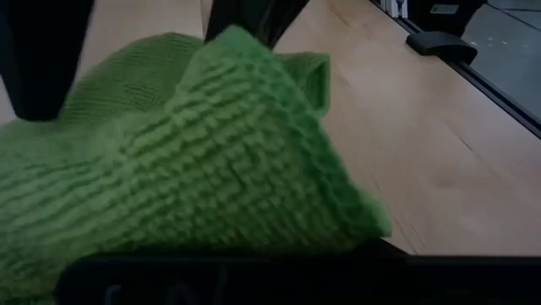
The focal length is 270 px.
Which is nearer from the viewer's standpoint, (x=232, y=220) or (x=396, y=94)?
(x=232, y=220)

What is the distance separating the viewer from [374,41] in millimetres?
240

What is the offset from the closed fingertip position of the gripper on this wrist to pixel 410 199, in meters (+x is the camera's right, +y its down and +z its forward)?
(0.053, 0.001, 0.015)

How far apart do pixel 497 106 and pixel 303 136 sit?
0.209m

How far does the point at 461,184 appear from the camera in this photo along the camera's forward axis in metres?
0.135

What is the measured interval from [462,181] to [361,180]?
55 millimetres

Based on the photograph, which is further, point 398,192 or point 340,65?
point 340,65

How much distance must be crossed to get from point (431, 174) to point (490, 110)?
0.096 meters

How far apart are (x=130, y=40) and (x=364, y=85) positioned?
16.2cm

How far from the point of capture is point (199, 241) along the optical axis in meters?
0.060

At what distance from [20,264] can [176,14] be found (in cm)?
21.3

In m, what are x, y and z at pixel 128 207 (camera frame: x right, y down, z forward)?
(-0.031, 0.011, 0.058)

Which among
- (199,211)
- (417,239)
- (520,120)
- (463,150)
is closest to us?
(199,211)

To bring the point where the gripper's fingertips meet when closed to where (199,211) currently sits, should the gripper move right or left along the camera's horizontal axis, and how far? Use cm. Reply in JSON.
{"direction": "left", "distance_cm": 2.6}

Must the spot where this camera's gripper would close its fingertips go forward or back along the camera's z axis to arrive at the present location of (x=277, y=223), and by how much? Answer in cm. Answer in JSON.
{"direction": "back", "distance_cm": 5.1}

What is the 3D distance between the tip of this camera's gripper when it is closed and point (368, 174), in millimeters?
43

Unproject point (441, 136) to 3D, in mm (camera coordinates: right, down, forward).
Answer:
(99, -11, 159)

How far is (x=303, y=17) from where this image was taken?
26.1 centimetres

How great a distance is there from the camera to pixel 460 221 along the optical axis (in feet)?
0.393

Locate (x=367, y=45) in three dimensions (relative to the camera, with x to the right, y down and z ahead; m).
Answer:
(0.081, -0.094, 0.234)

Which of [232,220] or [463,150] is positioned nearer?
[232,220]

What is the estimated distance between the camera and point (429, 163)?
0.142m

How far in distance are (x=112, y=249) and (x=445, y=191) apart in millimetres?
138

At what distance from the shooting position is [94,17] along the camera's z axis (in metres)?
0.202

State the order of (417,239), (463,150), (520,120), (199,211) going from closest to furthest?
(199,211), (417,239), (463,150), (520,120)

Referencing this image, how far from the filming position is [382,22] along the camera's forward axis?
0.279 m

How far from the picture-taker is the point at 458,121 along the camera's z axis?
6.80 inches
